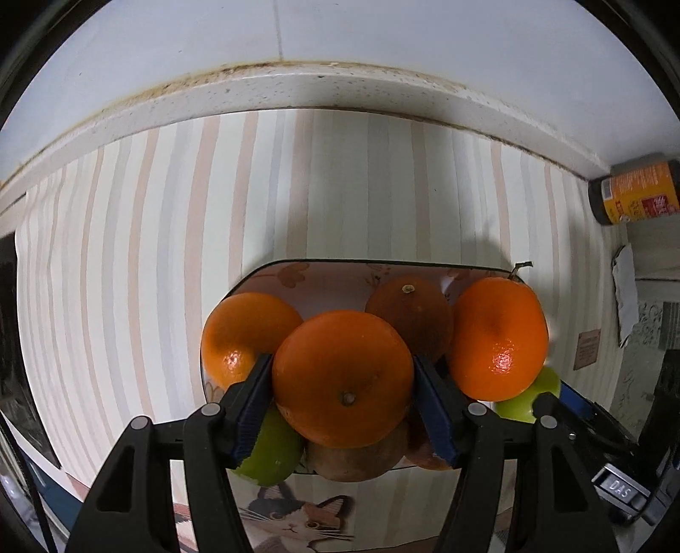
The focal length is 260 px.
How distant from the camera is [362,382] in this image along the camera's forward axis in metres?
0.090

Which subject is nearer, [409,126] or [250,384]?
[250,384]

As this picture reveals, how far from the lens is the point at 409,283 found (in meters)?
0.138

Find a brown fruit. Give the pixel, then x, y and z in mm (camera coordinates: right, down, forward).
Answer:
(352, 461), at (5, 91, 116)

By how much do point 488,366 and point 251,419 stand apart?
0.123 metres

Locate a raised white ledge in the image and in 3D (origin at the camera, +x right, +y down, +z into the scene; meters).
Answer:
(297, 89), at (-0.034, -0.150, 0.151)

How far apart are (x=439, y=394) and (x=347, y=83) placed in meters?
0.200

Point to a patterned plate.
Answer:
(340, 272)

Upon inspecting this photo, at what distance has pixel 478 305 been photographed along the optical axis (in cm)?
13.5

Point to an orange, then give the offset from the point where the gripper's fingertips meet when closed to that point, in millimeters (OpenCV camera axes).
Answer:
(497, 335), offset (85, -9, -7)

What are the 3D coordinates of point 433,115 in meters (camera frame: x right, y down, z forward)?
(0.079, -0.150, 0.179)

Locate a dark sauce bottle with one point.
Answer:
[633,191]

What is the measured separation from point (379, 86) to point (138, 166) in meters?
0.214

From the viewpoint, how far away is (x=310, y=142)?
17.7 cm

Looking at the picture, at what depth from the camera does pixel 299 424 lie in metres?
0.093

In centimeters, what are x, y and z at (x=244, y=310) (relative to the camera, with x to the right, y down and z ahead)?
(-4.9, 1.0, 12.3)

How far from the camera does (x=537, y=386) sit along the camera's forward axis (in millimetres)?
142

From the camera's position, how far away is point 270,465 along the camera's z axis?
0.386 ft

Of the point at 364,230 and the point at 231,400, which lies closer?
the point at 231,400

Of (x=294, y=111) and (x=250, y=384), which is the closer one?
(x=250, y=384)

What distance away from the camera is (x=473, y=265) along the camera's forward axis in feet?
0.638

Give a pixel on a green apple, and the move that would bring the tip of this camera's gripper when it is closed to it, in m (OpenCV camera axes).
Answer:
(272, 455), offset (-0.038, 0.057, -0.012)

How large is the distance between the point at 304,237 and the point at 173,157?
138 millimetres
